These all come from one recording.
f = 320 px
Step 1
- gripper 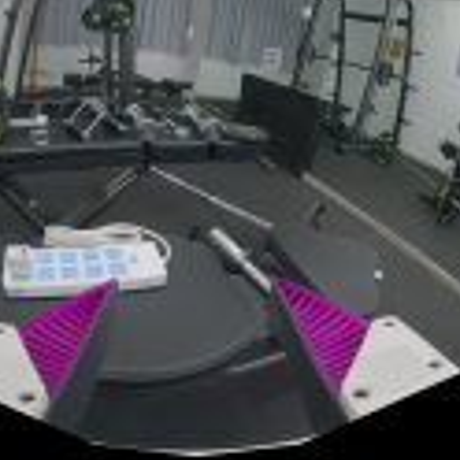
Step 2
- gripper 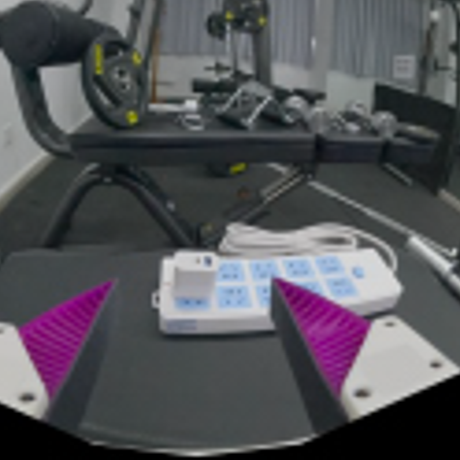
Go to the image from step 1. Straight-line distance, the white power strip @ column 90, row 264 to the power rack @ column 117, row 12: 1.95 m.
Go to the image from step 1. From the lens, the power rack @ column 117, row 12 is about 1.70 m away.
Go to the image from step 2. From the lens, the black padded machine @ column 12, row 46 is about 0.44 m away.
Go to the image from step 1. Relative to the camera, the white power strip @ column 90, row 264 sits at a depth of 0.54 m.
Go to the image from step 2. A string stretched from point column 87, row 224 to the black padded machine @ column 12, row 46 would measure 1.12 m.
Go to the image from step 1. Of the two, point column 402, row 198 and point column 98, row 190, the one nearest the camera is point column 98, row 190.
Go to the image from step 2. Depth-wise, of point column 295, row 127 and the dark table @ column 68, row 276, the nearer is the dark table @ column 68, row 276.
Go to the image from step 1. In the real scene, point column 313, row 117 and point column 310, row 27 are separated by 2.73 m, point to point.
